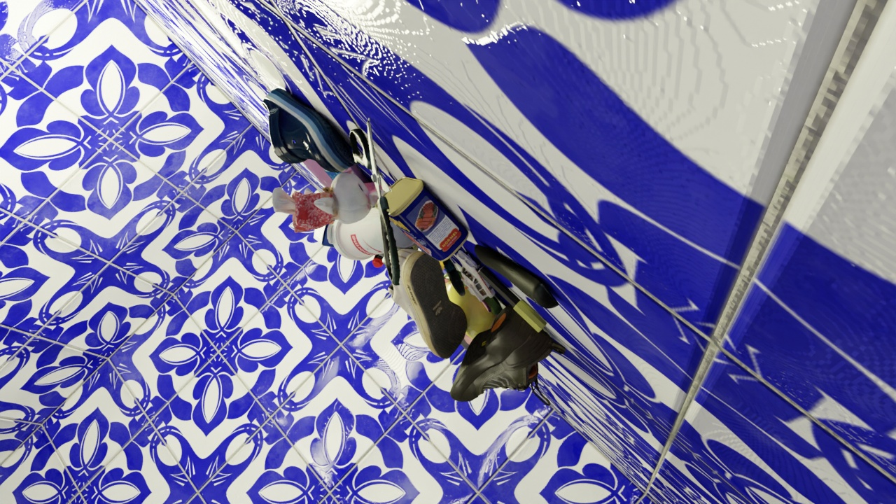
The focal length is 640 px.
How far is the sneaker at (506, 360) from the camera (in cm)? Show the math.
Edges: (530, 324), (458, 401)
Actual size parallel to the image plane ≈ 17.2 cm
Apparent size = sqrt((530 - 458)^2 + (401 - 324)^2) = 105 px
Depth = focal length * actual size / apparent size = 640 * 17.2 / 105 = 104.8 cm
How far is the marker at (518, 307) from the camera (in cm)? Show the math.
Edges: (482, 268), (544, 330)
Actual size parallel to the image plane ≈ 12.7 cm
Apparent size = sqrt((544 - 482)^2 + (330 - 268)^2) = 88 px
Depth = focal length * actual size / apparent size = 640 * 12.7 / 88 = 92.4 cm
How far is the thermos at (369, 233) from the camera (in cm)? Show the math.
Edges: (327, 227), (413, 245)
Actual size parallel to the image plane ≈ 15.1 cm
Apparent size = sqrt((413 - 327)^2 + (245 - 227)^2) = 88 px
Depth = focal length * actual size / apparent size = 640 * 15.1 / 88 = 109.8 cm
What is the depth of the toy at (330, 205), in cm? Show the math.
Edges: (275, 210), (368, 188)
Actual size parallel to the image plane ≈ 14.8 cm
Apparent size = sqrt((368 - 275)^2 + (210 - 188)^2) = 96 px
Depth = focal length * actual size / apparent size = 640 * 14.8 / 96 = 98.7 cm
